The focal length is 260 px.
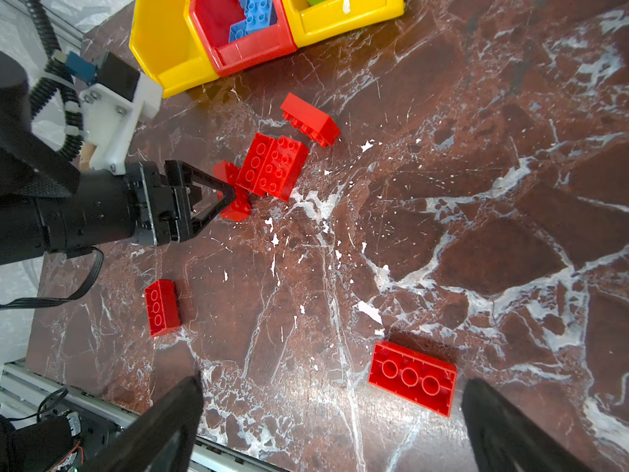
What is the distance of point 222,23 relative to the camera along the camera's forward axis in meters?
0.358

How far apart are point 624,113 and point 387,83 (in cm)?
19.0

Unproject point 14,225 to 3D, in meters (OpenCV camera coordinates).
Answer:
(-0.189, -0.006, 0.179)

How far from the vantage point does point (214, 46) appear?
34.4cm

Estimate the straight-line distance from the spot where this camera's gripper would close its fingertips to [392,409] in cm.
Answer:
17.5

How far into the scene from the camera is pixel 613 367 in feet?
0.553

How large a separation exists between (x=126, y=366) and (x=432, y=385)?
43.0cm

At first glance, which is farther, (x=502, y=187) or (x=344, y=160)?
(x=344, y=160)

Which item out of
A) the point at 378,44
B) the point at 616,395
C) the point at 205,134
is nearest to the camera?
the point at 616,395

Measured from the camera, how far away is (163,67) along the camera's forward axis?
41.4 cm

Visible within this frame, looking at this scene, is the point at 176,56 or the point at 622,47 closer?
the point at 622,47

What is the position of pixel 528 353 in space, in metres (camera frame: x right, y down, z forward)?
(0.162, 0.083, 0.191)

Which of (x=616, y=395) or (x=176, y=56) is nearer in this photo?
(x=616, y=395)

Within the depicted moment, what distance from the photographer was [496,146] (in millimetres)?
221

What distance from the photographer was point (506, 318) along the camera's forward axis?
0.200 m

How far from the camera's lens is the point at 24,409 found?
1.738ft

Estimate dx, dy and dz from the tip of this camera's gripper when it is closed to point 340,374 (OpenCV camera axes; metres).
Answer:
(0.020, 0.074, 0.161)

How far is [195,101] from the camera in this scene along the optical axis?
0.426 metres

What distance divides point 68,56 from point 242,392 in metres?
0.321

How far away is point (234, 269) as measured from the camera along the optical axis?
339 mm

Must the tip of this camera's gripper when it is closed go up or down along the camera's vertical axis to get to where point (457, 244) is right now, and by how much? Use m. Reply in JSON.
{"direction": "up", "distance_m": 0.044}

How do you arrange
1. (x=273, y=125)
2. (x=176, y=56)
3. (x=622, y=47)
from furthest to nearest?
1. (x=176, y=56)
2. (x=273, y=125)
3. (x=622, y=47)

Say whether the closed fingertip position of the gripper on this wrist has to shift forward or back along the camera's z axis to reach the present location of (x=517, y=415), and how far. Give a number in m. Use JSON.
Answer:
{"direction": "back", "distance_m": 0.026}

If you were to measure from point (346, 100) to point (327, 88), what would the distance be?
0.106 ft

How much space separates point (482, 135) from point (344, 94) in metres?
0.151

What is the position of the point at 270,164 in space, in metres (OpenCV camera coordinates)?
(-0.050, -0.077, 0.310)

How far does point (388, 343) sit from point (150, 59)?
473 mm
